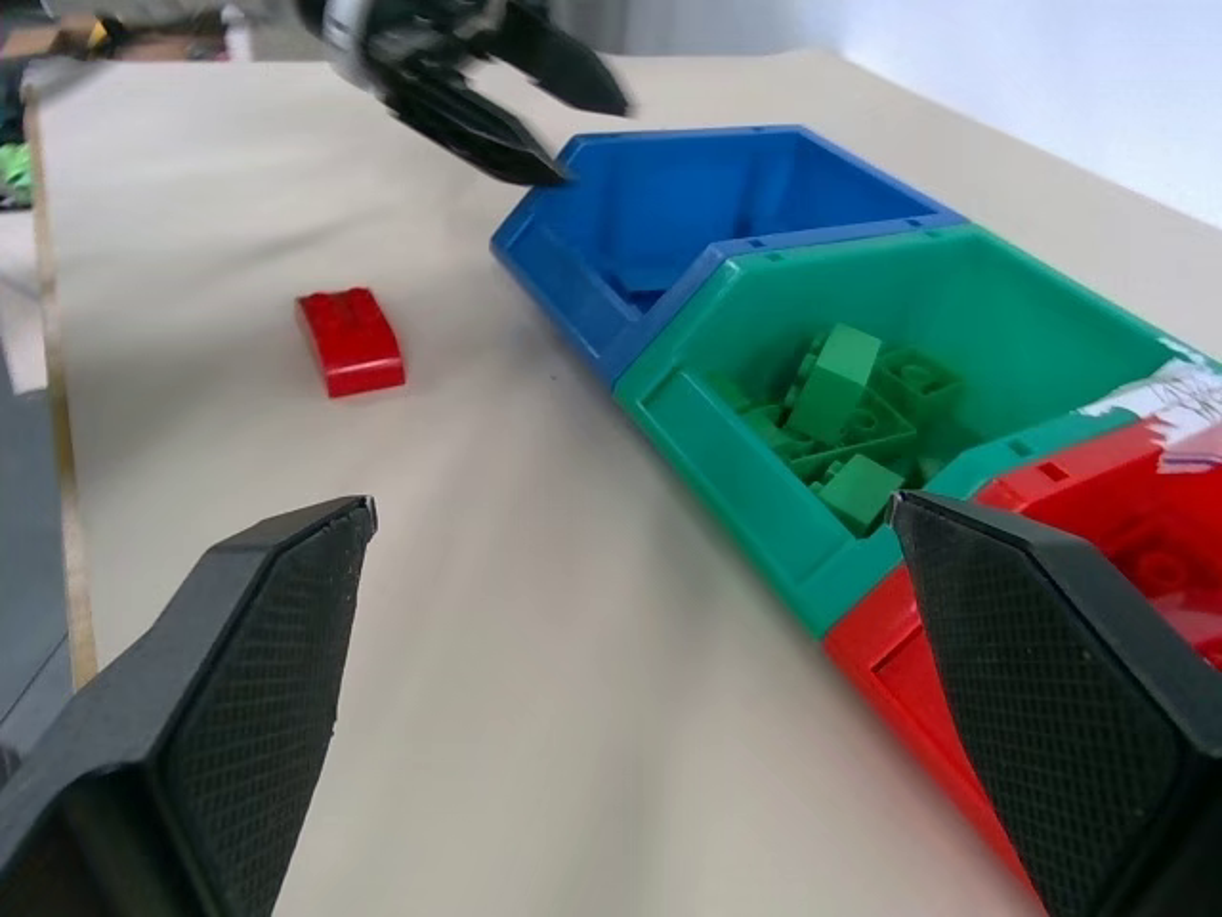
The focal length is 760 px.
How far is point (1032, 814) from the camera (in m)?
0.072
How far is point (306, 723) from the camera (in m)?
0.077
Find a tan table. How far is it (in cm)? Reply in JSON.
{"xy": [476, 629], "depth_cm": 23.1}
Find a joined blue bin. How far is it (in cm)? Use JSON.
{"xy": [716, 203], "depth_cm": 39.1}
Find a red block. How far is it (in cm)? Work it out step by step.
Pixel: (352, 339)
Endpoints: (315, 354), (390, 327)
Span in the image = sqrt((390 - 315)**2 + (354 - 327)**2) = 80 px
Physical span ~ 3.2 cm
Depth = focal length * physical span / span in the image = 760 * 3.2 / 80 = 30.4 cm
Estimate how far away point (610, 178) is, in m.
0.352
